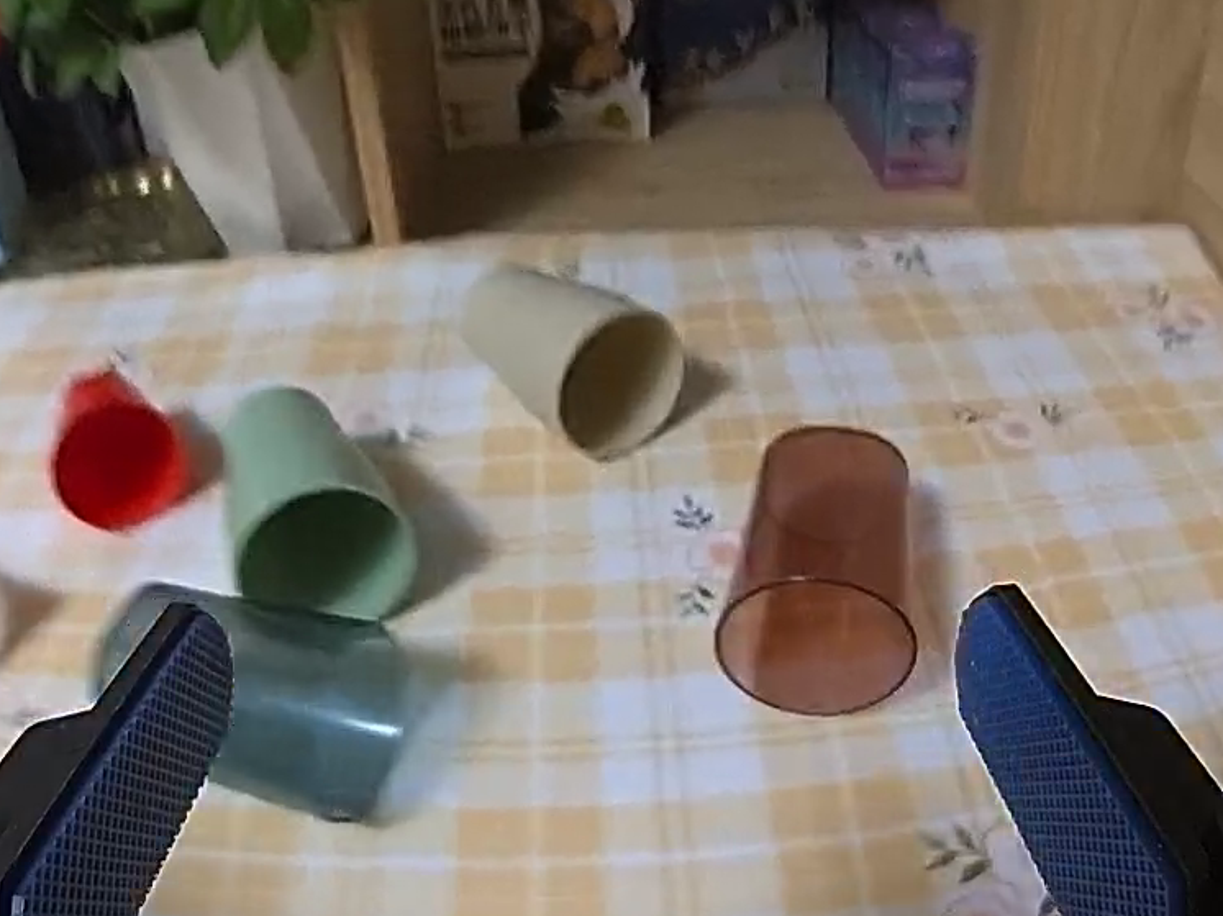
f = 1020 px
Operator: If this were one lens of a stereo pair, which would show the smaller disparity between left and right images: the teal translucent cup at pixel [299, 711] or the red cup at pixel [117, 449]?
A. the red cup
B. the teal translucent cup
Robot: A
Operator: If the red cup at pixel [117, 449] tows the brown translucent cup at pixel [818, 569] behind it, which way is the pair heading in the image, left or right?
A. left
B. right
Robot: A
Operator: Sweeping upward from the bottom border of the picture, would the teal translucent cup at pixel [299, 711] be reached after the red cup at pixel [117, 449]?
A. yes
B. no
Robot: B
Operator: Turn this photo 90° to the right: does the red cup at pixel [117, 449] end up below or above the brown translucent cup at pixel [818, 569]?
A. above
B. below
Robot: A
